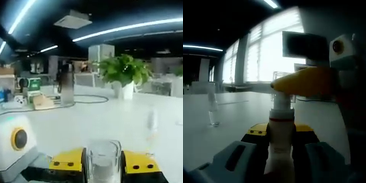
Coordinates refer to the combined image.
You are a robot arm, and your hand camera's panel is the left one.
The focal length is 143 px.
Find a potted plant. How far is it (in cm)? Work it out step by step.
Location: (124, 76)
Opposite edges: (113, 82), (140, 60)
Apparent size = sqrt((140 - 113)^2 + (82 - 60)^2) = 35 px
Actual size: about 23.4 cm
Depth = focal length * actual size / apparent size = 143 * 23.4 / 35 = 95.6 cm
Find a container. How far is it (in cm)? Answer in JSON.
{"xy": [152, 123], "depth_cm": 28.5}
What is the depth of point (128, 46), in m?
5.523
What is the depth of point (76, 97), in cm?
104.7
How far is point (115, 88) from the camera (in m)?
1.018
